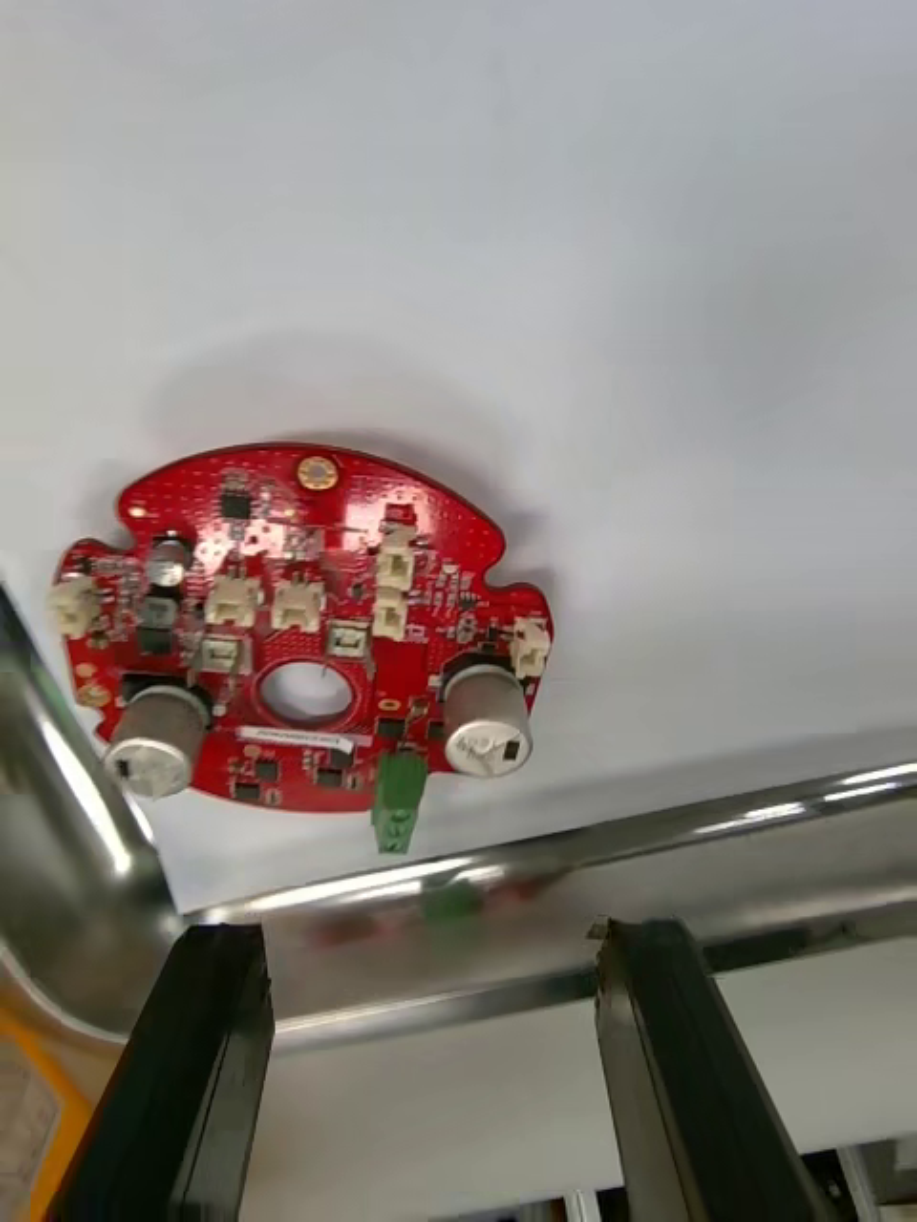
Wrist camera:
**Let me know whether the round red circuit board exceeds 0.2 metres in width. Reply YES or NO.**
NO

**Quick one: depth of the metal tray (m)?**
0.172 metres

**distance from camera to the round red circuit board (m)?**
0.140 metres

